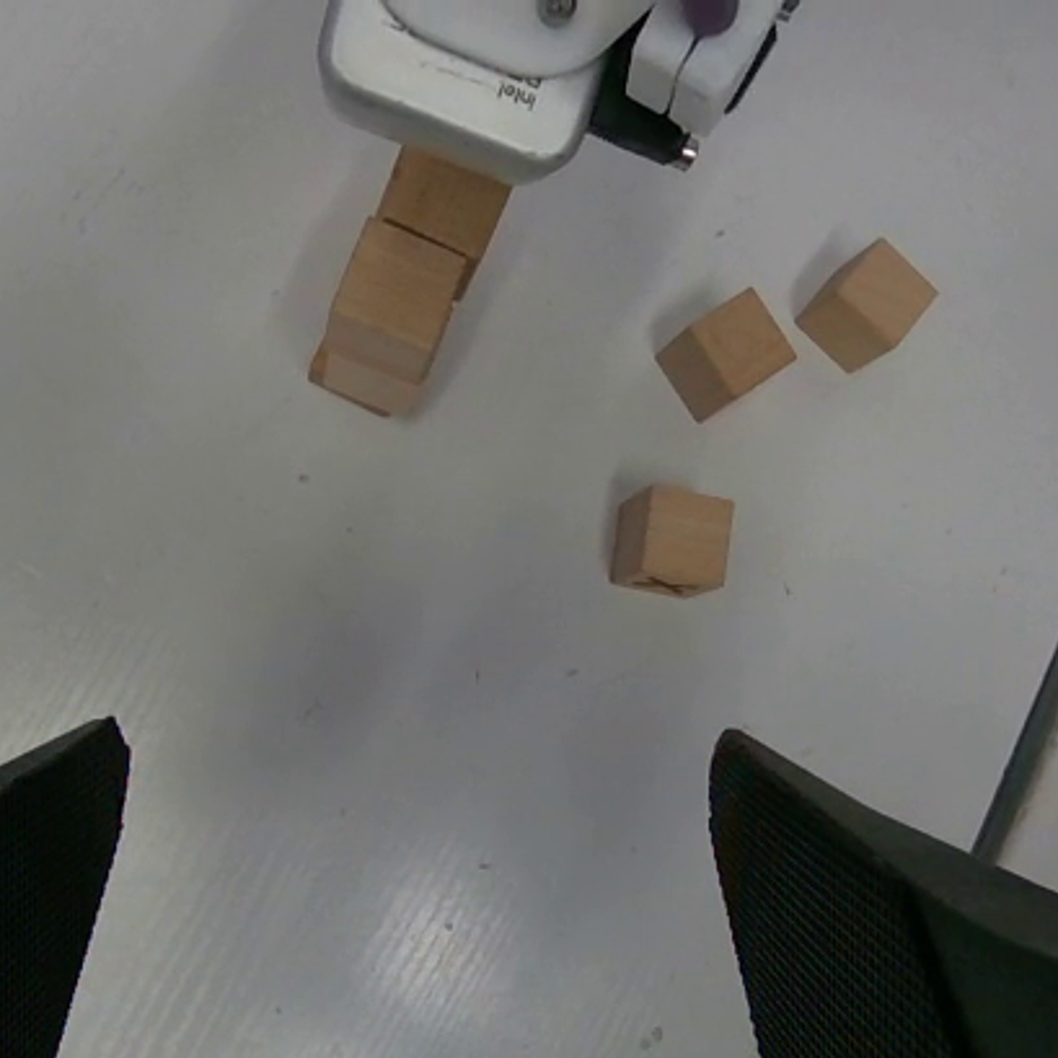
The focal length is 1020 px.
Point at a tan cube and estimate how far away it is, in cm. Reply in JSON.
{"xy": [671, 529], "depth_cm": 33.2}
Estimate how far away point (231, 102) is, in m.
0.346
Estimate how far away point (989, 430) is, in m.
0.395
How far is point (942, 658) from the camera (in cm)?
38.1
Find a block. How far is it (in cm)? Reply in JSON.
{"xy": [878, 296], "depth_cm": 35.7}
